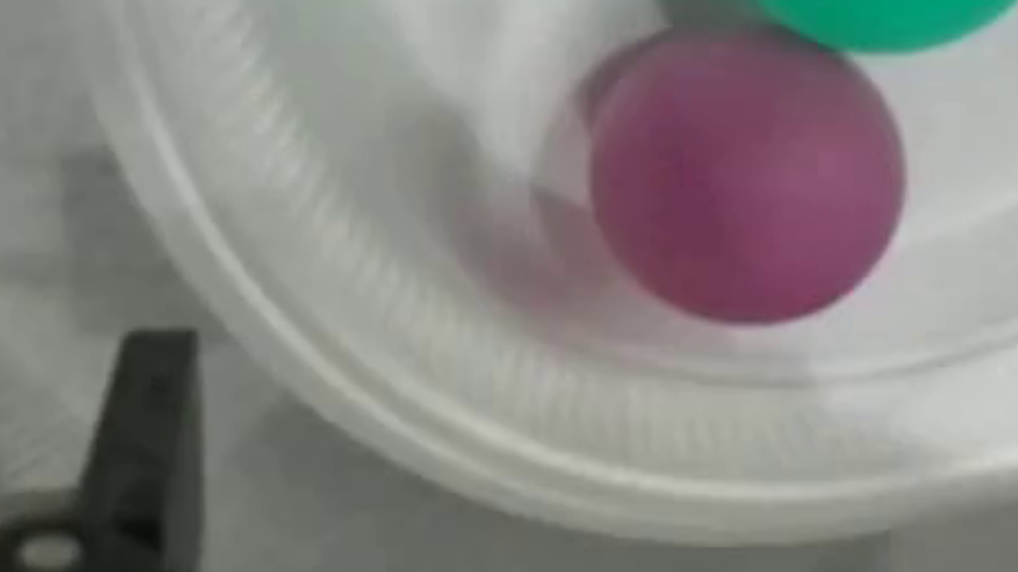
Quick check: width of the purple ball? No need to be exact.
4 cm.

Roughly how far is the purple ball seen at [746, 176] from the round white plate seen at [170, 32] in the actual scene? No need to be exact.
7 cm.

